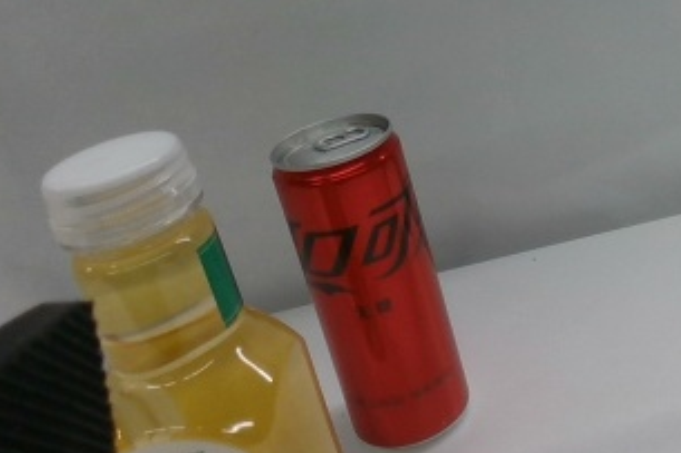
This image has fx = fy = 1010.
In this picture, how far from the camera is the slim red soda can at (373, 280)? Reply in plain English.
The slim red soda can at (373, 280) sits 43.0 cm from the camera.
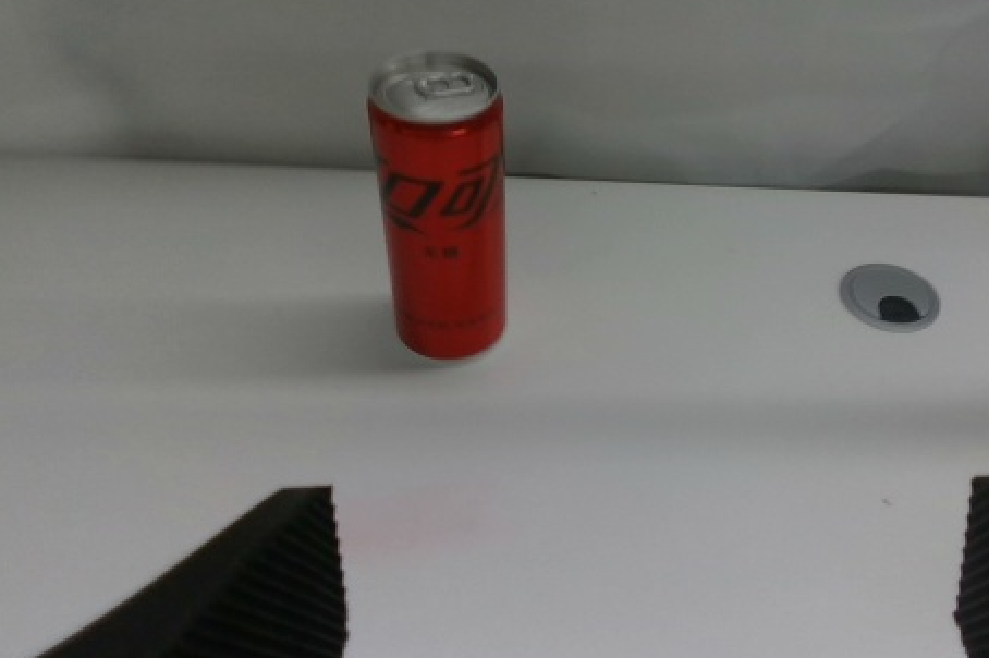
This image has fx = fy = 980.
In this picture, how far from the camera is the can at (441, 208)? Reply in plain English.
The can at (441, 208) sits 42.7 cm from the camera.
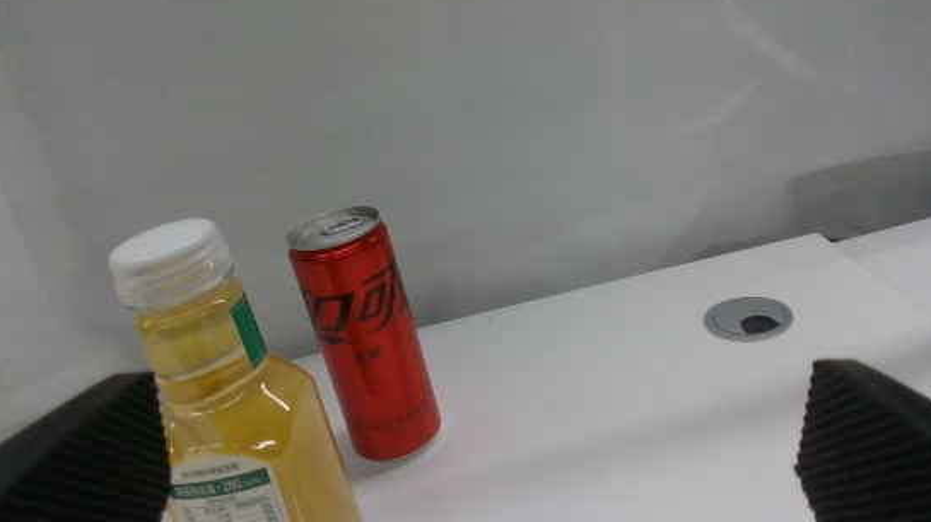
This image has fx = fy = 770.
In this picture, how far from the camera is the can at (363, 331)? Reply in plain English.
The can at (363, 331) sits 42.8 cm from the camera.
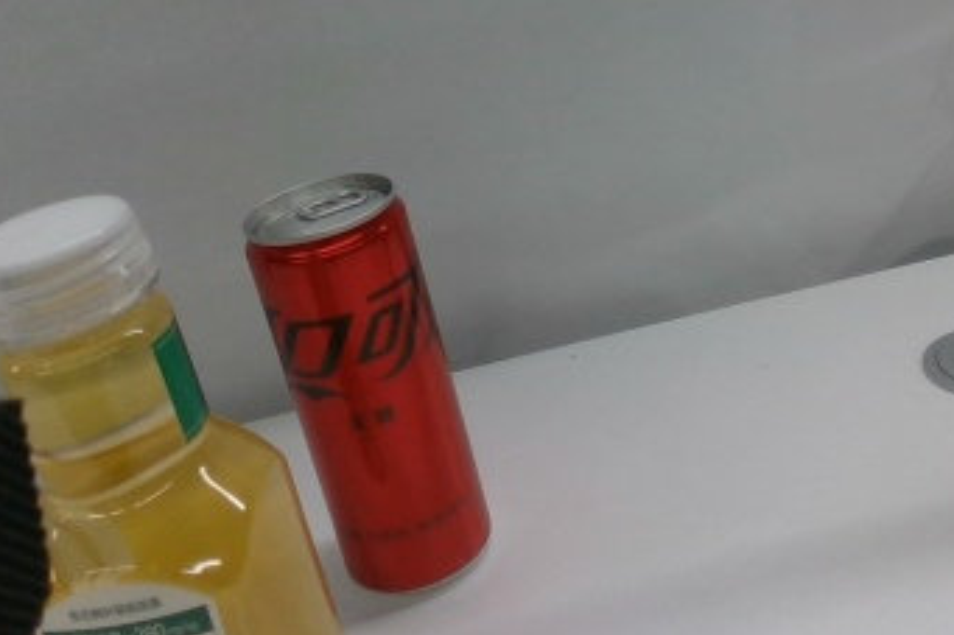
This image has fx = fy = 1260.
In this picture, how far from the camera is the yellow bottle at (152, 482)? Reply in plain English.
The yellow bottle at (152, 482) sits 29.0 cm from the camera.
